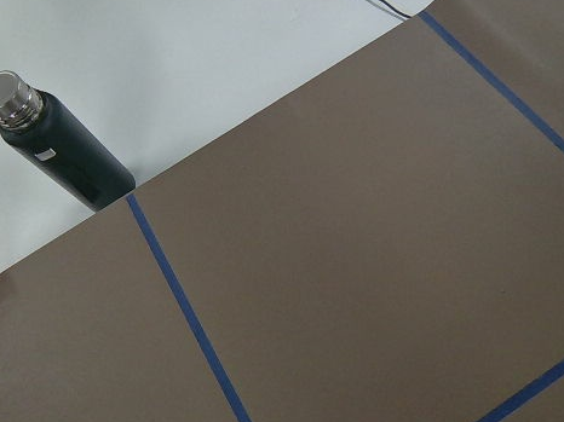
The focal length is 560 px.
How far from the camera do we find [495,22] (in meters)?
0.63

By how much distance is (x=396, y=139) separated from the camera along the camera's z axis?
0.60 m

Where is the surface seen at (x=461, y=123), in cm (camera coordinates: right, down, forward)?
(19.0, -9.2, 58.5)

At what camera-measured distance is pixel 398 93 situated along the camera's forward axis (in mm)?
620

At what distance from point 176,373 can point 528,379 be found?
32.1 centimetres

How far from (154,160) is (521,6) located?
1.657 ft

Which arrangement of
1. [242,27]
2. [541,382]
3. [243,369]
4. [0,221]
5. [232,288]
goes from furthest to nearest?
[242,27] → [0,221] → [232,288] → [243,369] → [541,382]

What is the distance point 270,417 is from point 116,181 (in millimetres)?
367

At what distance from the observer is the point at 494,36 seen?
24.50 inches

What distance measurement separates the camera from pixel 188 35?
88.2cm

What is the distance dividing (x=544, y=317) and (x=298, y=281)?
229 millimetres

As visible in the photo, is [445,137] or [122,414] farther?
[445,137]

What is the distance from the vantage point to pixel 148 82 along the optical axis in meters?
0.86

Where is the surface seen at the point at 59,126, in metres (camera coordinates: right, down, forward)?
(-0.238, -0.091, 0.624)

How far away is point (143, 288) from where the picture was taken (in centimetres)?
59.2

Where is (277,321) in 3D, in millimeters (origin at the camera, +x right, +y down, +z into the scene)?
(-4, 106, 543)

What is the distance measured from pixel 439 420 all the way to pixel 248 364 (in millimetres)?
180

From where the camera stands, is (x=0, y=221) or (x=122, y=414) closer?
(x=122, y=414)

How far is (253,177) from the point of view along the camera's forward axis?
2.031 ft

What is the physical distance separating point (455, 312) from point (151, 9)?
69.8 cm

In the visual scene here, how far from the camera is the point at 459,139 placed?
57.8 centimetres

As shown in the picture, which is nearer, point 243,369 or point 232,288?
point 243,369

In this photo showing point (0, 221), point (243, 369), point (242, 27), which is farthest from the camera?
point (242, 27)
